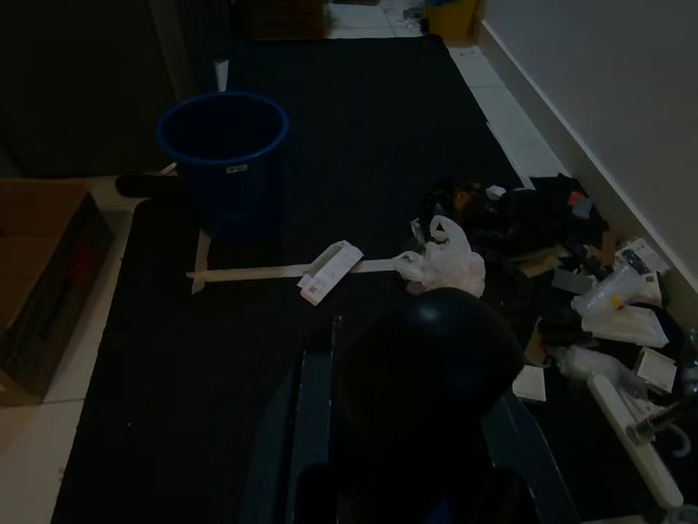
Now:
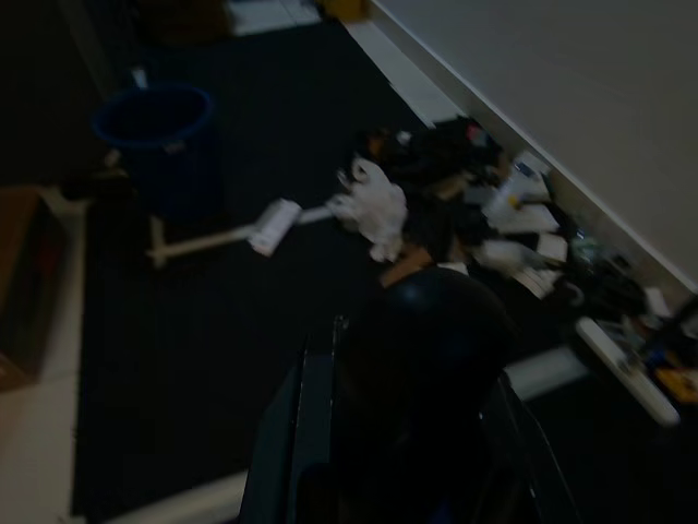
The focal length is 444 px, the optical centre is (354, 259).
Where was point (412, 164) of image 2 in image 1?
[500, 228]
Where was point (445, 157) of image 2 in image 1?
[540, 228]
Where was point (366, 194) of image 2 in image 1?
[441, 258]
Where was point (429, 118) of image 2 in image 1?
[525, 171]
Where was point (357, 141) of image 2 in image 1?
[439, 188]
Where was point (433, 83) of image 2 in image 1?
[536, 129]
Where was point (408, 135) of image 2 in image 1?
[500, 191]
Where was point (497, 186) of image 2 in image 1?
[599, 277]
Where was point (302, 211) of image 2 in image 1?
[363, 260]
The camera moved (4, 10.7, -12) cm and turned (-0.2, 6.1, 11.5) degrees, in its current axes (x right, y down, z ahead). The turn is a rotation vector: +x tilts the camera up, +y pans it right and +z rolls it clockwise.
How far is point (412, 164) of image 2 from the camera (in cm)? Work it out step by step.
In image 1: (500, 228)
Lens distortion: small
With the camera's turn undone = (500, 228) rotated by (0.2, -6.1, -11.5) degrees = (441, 204)
Shift in y = 204 - 164 = 40 px
Pixels from centre = 204 - 259 = -55 px
Depth = (focal length * move down - pixels from centre * move ahead) / shift = (444 * 10.7 - (-55) * (-12)) / 40 = (4750.8 - 660) / 40 = 4090.8 / 40 = 102.3 cm
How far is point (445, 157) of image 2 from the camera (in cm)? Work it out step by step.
In image 1: (540, 228)
Lens distortion: small
With the camera's turn undone = (540, 228) rotated by (0.2, -6.1, -11.5) degrees = (477, 197)
Shift in y = 197 - 157 = 40 px
Pixels from centre = 197 - 259 = -62 px
Depth = (focal length * move down - pixels from centre * move ahead) / shift = (444 * 10.7 - (-62) * (-12)) / 40 = (4750.8 - 744) / 40 = 4006.8 / 40 = 100.2 cm
